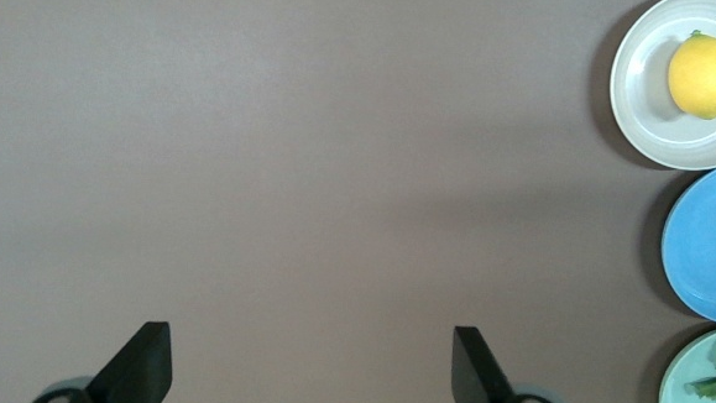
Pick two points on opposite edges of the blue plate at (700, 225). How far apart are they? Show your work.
Real size ≈ 15.9 cm
Opposite edges: (698, 181), (698, 313)
Size in pixels = 313 − 181 = 132 px
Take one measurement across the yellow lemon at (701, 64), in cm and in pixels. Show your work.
Real size ≈ 8.9 cm
Opposite edges: (701, 32), (701, 118)
Size in pixels = 118 − 32 = 86 px
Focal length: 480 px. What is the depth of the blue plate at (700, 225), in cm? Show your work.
Distance from the camera = focal length × real size / size in pixels = 480 × 15.9 / 132 = 57.8 cm
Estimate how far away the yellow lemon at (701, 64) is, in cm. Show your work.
Distance from the camera = focal length × real size / size in pixels = 480 × 8.9 / 86 = 49.7 cm
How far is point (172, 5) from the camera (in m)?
0.542
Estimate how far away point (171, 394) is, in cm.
60.9
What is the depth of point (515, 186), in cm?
56.3
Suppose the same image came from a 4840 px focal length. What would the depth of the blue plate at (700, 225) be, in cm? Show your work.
Distance from the camera = focal length × real size / size in pixels = 4840 × 15.9 / 132 = 583.0 cm
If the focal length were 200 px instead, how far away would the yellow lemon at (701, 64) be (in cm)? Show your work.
Distance from the camera = focal length × real size / size in pixels = 200 × 8.9 / 86 = 20.7 cm
